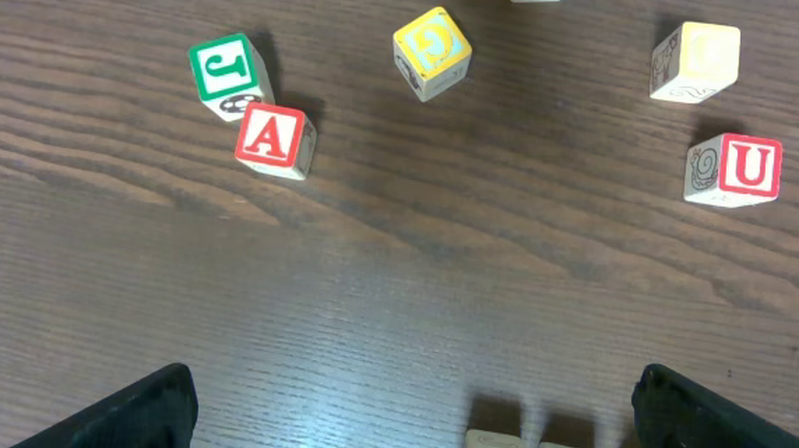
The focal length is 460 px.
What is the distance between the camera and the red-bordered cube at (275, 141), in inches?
8.8 in.
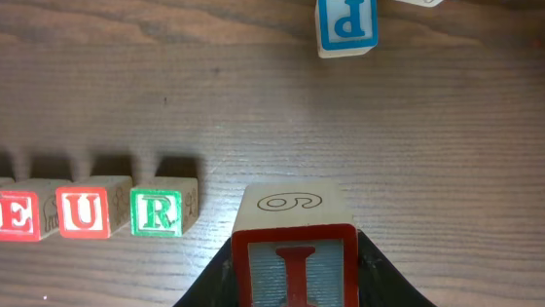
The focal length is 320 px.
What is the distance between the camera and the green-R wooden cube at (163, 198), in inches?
7.0 in.
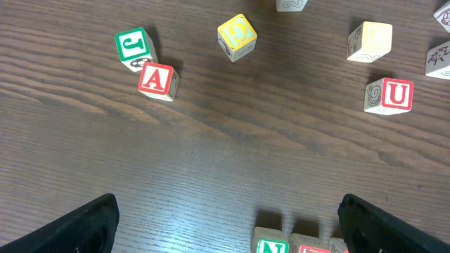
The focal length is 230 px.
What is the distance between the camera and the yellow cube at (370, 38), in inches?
8.9 in.
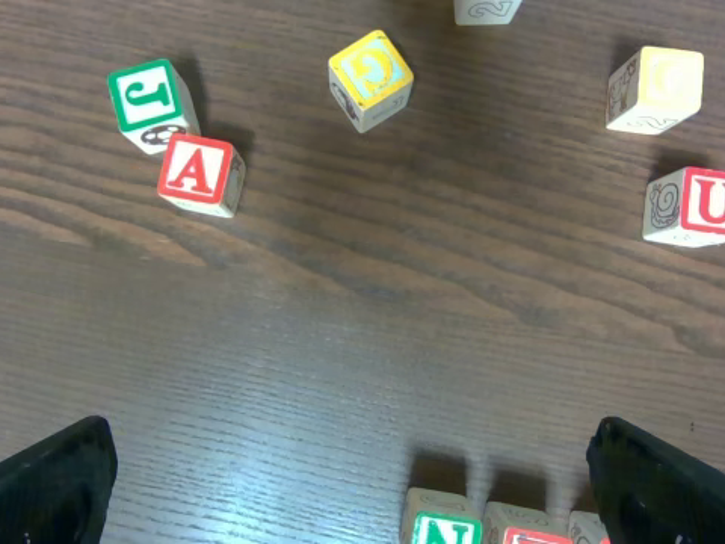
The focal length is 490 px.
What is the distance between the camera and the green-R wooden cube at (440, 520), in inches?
8.3 in.
